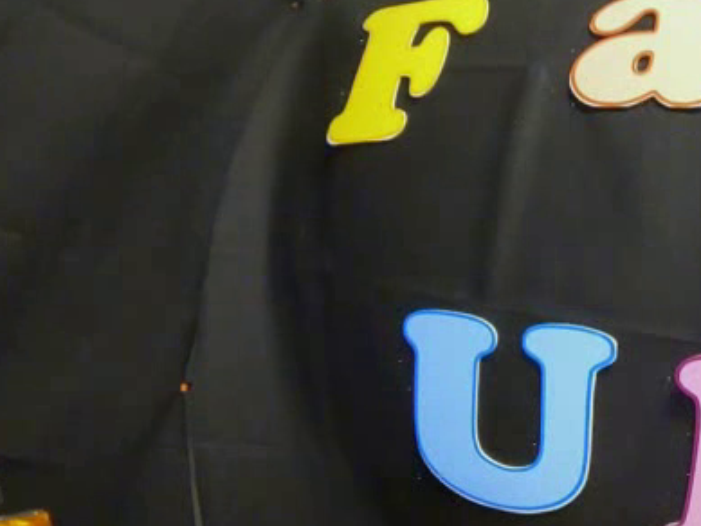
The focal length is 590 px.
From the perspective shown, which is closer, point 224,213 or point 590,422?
point 590,422

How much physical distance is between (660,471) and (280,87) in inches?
38.48

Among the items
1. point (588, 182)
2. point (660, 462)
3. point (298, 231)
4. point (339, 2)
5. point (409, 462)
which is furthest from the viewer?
point (339, 2)

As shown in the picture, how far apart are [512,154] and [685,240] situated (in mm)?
289

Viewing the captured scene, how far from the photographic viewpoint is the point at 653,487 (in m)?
0.564

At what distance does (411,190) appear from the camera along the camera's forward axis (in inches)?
34.57

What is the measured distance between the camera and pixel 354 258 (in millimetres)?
918

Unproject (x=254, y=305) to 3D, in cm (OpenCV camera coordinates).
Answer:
(-16.8, 7.4, 97.9)

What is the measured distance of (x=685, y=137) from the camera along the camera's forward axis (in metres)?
0.620

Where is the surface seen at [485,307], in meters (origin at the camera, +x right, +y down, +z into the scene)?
(0.184, 0.068, 0.762)

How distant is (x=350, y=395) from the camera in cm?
89.0

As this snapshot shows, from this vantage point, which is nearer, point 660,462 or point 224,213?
point 660,462

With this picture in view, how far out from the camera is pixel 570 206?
27.91 inches

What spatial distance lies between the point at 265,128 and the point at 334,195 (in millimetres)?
218

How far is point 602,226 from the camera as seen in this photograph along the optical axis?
670 millimetres

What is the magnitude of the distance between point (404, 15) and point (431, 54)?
0.522 feet

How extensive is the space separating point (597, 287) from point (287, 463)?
2.011 ft

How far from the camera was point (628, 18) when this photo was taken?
2.449 feet

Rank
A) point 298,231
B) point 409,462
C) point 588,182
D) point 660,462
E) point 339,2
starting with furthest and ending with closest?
point 339,2 > point 298,231 > point 409,462 > point 588,182 > point 660,462

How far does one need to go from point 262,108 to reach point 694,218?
0.806 m

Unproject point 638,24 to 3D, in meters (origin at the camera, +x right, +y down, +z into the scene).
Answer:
(0.393, -0.432, 0.742)

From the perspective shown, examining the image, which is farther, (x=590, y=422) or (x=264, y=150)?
(x=264, y=150)

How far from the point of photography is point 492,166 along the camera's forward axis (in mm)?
805
